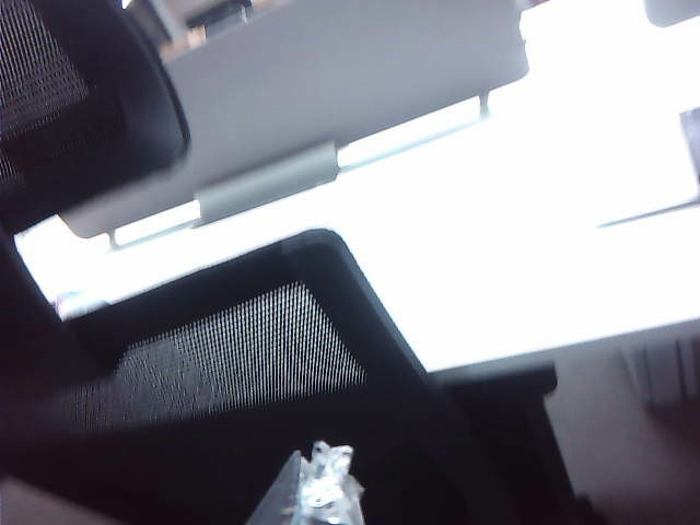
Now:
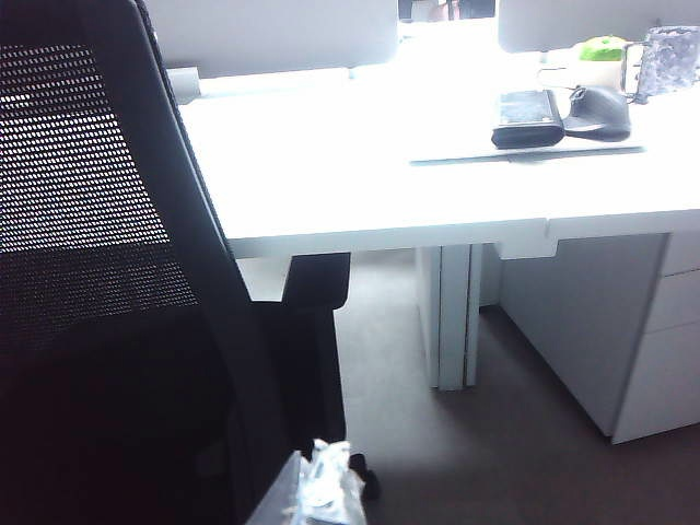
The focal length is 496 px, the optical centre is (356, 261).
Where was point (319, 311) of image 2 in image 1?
[530, 404]
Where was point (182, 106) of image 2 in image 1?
[328, 186]
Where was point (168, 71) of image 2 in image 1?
[308, 153]
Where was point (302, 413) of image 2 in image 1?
[526, 496]
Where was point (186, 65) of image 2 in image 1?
[322, 140]
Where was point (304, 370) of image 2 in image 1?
[521, 456]
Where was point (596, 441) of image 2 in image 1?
out of view
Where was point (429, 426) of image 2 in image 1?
[651, 449]
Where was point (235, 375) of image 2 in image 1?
[467, 503]
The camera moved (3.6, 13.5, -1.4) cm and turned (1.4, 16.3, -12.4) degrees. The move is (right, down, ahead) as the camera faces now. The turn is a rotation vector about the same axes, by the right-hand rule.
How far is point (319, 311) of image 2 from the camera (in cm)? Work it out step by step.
Match in image 1: (530, 404)
Lens distortion: small
Without the rotation = (530, 404) rotated by (-1.4, -16.3, 12.4) degrees = (350, 428)
Shift in y = 428 - 311 = 117 px
Pixels from centre = 428 - 261 = 167 px
Depth = (focal length * move down - pixels from centre * move ahead) / shift = (496 * 13.5 - 167 * (-1.4)) / 117 = (6696 - (-233.8)) / 117 = 6929.8 / 117 = 59.2 cm
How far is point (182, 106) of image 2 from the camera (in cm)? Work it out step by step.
Match in image 1: (328, 186)
Lens distortion: small
Without the rotation = (328, 186) rotated by (-1.4, -16.3, 12.4) degrees = (198, 174)
Shift in y = 174 - 106 = 68 px
Pixels from centre = 174 - 261 = -87 px
Depth = (focal length * move down - pixels from centre * move ahead) / shift = (496 * 13.5 - (-87) * (-1.4)) / 68 = (6696 - 121.8) / 68 = 6574.2 / 68 = 96.7 cm
